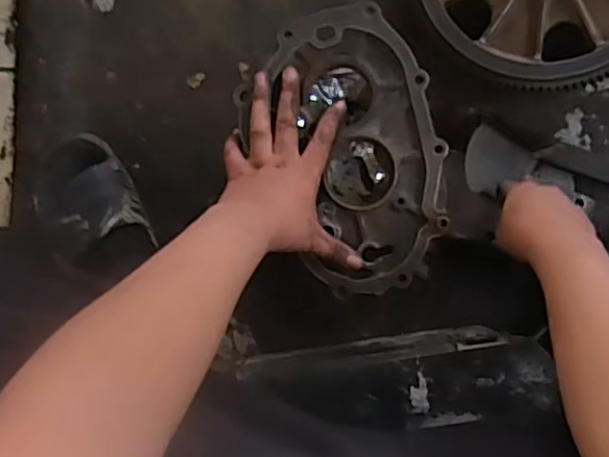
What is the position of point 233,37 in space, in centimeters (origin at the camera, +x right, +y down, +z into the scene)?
(-8.4, -22.6, 81.5)

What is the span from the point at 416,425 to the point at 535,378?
11.5 cm

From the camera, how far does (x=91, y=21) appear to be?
814 mm

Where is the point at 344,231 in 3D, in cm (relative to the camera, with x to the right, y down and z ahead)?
(4.0, 0.4, 65.4)

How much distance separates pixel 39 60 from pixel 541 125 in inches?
23.38

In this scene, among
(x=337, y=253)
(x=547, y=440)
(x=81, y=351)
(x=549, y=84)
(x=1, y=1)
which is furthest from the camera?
(x=1, y=1)

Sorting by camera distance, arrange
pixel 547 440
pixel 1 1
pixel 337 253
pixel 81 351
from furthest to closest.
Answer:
pixel 1 1, pixel 337 253, pixel 547 440, pixel 81 351

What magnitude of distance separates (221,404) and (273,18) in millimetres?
523

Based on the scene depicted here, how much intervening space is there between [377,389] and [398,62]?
0.308m

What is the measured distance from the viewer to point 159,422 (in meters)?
0.379

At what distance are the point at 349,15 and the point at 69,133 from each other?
1.226ft

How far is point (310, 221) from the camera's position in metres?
0.613

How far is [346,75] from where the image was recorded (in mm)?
680

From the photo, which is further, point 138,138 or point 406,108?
point 138,138

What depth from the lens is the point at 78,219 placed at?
0.742 meters

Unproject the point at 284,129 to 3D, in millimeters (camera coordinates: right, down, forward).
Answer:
(-18, -91, 627)

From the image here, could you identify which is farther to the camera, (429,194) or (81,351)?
(429,194)

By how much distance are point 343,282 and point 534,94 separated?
0.325 m

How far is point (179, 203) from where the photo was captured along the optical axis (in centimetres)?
80.6

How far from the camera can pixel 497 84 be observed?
0.761m

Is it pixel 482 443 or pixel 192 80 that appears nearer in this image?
pixel 482 443

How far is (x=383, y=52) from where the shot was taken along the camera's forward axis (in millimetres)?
642

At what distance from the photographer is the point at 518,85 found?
758mm
